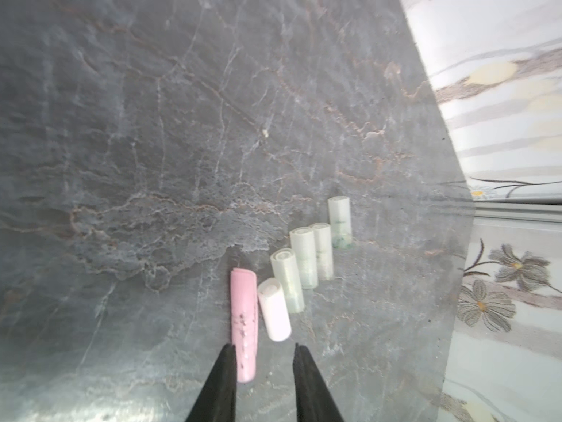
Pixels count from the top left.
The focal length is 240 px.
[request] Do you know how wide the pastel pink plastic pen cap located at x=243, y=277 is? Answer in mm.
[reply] around 14 mm
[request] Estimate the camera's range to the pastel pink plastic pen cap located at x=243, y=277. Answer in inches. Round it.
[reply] around 5 in
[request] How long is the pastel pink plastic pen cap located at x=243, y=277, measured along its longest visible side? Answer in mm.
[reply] around 58 mm
